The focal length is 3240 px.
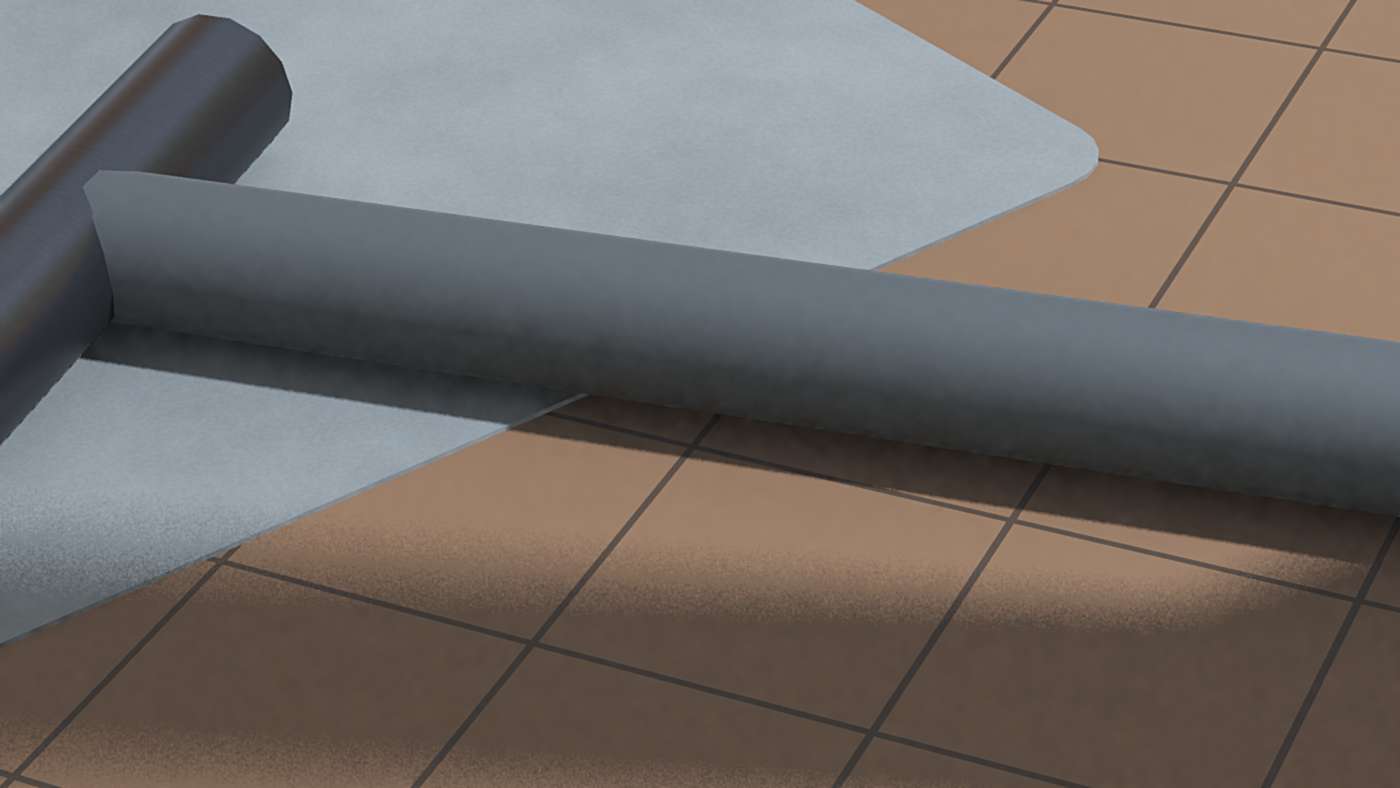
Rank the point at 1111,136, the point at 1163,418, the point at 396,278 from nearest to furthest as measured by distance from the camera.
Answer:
the point at 1163,418 → the point at 396,278 → the point at 1111,136

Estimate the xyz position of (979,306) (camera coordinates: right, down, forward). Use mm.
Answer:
(41, -13, 475)

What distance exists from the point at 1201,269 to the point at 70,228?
0.183m

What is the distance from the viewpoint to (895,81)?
0.587 m

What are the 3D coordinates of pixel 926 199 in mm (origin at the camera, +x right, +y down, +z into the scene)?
(39, -33, 552)

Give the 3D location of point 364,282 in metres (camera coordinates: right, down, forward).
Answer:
(-0.052, -0.017, 0.501)

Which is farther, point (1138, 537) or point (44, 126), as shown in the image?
point (44, 126)

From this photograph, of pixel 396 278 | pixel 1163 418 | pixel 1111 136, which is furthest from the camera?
pixel 1111 136

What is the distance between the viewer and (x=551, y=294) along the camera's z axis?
491 mm

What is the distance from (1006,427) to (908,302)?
0.024m

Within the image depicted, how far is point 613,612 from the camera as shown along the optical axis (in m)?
0.462

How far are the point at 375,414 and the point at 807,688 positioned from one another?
97 millimetres

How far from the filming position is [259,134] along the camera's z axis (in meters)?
0.559

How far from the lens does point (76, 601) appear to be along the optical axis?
47.0 cm

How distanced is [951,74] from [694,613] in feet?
0.531

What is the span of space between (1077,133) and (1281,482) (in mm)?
121

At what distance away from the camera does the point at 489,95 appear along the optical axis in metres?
0.591

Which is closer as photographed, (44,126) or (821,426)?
(821,426)

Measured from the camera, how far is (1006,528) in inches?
18.66

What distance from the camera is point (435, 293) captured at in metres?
0.497

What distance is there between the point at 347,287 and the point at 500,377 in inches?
1.08

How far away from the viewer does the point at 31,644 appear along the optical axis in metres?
0.463
